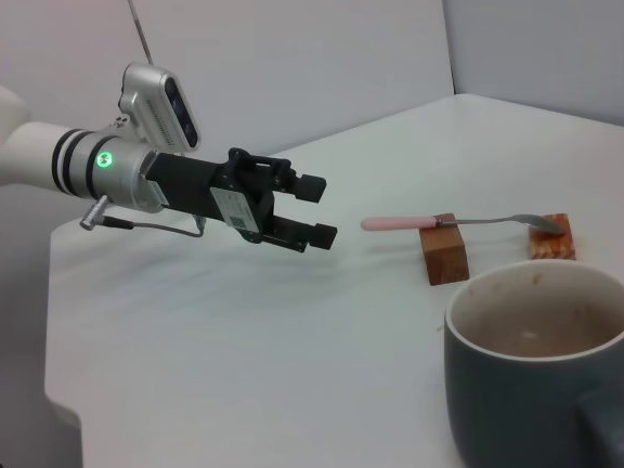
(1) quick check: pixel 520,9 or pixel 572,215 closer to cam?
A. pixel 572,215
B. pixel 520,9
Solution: A
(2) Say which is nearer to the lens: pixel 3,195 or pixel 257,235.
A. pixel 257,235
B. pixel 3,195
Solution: A
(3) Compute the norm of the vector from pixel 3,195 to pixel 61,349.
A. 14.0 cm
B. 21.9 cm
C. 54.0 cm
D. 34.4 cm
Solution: D
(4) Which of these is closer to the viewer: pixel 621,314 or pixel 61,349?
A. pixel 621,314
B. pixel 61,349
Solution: A
